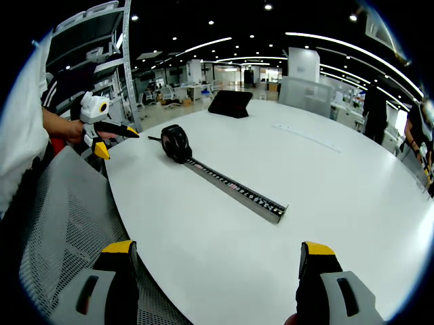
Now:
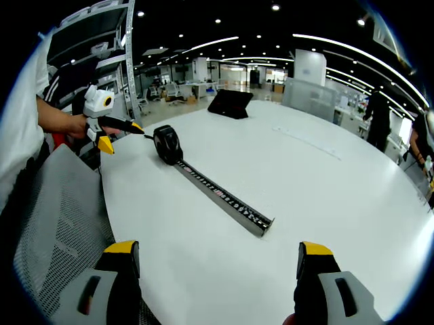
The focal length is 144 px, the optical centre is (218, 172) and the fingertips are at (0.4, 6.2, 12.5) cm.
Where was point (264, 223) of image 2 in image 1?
[280, 210]
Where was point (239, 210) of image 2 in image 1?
[254, 200]
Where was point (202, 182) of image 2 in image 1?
[215, 177]
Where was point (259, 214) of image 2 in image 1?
[273, 202]
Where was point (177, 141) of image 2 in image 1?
[186, 139]
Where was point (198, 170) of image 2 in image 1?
[209, 166]
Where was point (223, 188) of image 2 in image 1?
[236, 181]
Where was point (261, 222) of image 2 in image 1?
[276, 209]
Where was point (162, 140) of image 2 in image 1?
[171, 139]
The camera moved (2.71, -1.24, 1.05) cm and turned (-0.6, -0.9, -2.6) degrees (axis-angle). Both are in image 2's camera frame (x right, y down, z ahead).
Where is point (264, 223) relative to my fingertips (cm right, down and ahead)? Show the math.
In image 1: (280, 210)
Lens distortion: small
Without the rotation = (280, 210) rotated by (0.6, 0.9, 2.6) degrees = (281, 211)
Disparity in x = 281 - 264 = 17 px
Pixels from centre = 281 - 218 = 63 px
Depth = (focal length * move right - pixels from centre * move ahead) / disparity = (144 * 2.71 - 63 * 1.05) / 17 = (390.24 - 66.15) / 17 = 324.09 / 17 = 19.1 cm
Right of the camera: about 6.6 cm
Down from the camera: about 7.4 cm
Offset = (right, down, depth) - fingertips = (6.6, 7.4, 19.1) - (0.4, 6.2, 12.5) = (6.2, 1.2, 6.6) cm
Between the fingers? no
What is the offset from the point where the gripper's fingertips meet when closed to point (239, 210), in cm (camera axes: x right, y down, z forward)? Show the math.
In image 1: (254, 200)
Lens distortion: too large to triangulate
Depth by eye: about 21.3 cm
Right of the camera: about 3.1 cm
Down from the camera: about 5.9 cm
Offset = (right, down, depth) - fingertips = (3.1, 5.9, 21.3) - (0.4, 6.2, 12.5) = (2.7, -0.3, 8.8) cm
Between the fingers? no
